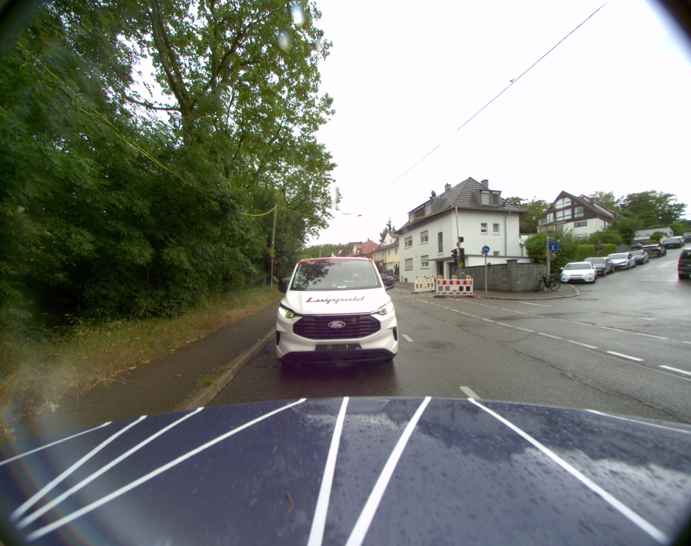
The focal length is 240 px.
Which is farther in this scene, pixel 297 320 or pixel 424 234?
pixel 424 234

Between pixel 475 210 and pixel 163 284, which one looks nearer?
pixel 163 284

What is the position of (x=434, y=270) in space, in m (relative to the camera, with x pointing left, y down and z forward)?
(-9.76, -0.59, 27.14)

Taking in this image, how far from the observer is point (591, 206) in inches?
2017

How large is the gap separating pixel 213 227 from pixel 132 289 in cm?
278

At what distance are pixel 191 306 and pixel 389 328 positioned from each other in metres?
7.73

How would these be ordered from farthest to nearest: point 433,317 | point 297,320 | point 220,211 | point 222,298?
point 222,298 > point 433,317 > point 220,211 > point 297,320

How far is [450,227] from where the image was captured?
79.1 ft

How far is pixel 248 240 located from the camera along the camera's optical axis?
738cm

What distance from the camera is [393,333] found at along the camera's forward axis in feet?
11.9

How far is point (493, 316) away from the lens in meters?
8.85

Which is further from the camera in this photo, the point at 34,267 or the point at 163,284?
the point at 163,284

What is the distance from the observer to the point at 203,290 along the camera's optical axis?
9091 millimetres

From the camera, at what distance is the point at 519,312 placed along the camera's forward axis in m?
9.51

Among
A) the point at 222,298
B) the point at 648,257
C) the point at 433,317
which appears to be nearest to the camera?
the point at 433,317

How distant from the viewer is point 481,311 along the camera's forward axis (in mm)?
9940

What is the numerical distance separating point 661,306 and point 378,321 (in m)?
12.9

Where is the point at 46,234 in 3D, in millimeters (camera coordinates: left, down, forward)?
(4802, -652, 3879)

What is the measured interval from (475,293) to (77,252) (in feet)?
58.1

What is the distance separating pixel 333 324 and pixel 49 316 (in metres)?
7.45

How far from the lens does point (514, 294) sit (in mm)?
14207

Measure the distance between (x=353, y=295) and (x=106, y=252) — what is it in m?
4.67

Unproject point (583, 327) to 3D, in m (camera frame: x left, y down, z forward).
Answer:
(-6.49, 1.41, 6.67)
